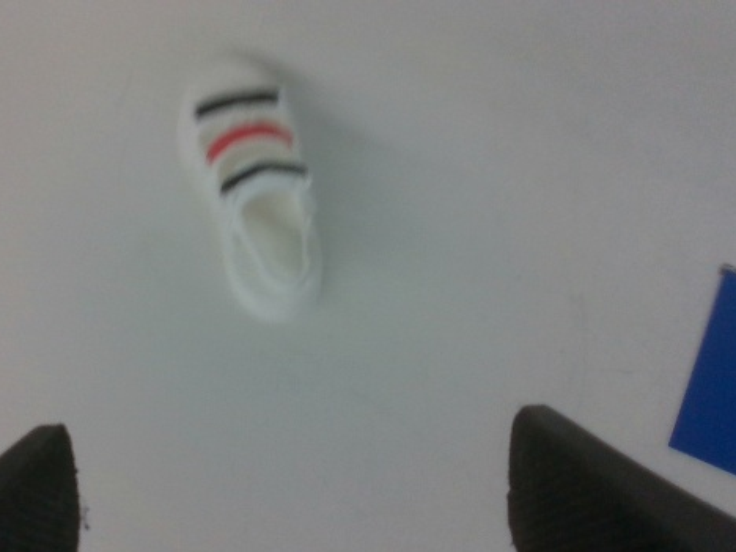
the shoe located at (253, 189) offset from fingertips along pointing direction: 0.203 m
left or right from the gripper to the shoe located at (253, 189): left
